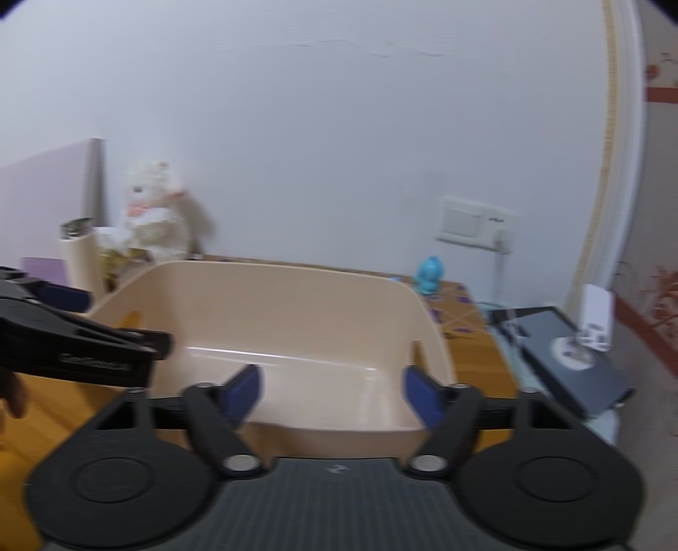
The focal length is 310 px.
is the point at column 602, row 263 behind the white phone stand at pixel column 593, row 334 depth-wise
yes
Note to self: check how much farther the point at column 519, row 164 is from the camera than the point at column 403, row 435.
360 mm
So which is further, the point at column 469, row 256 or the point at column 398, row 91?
the point at column 469, row 256
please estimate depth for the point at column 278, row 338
369 mm
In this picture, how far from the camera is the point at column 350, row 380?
353 mm
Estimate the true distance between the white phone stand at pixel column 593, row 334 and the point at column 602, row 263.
295 mm
